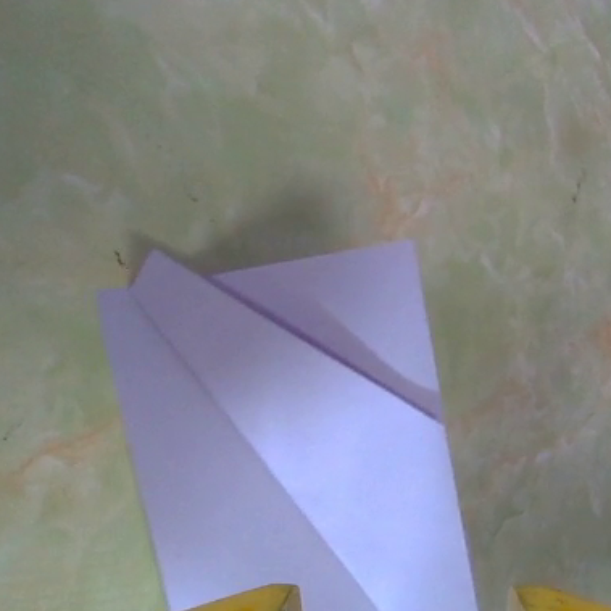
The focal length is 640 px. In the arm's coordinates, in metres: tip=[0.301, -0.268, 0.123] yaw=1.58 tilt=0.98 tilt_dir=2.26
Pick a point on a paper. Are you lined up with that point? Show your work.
Paper: pixel (279, 387)
Where the gripper would land if lowered vertically: (96, 500)
Gap right in the picture ≈ 0.043 m
Gap up in the picture ≈ 0.031 m
Picture right, in the arm's axes = (cos(yaw), sin(yaw)) = (cos(1.58), sin(1.58)) = (-0.009, 1.000)
Picture up, in the arm's axes = (-sin(yaw), cos(yaw)) = (-1.000, -0.009)
Move = gap right × picture right + gap up × picture up = 0.043 × (-0.009, 1.000) + 0.031 × (-1.000, -0.009) = (-0.031, 0.043) m
New position = tip + move = (0.301, -0.268) + (-0.031, 0.043) = (0.270, -0.225) m
Length of the move = √((-0.031)² + 0.043²) = 0.053 m
Lined up (within 0.02 m)? 0.053 ≥ 0.02, so no
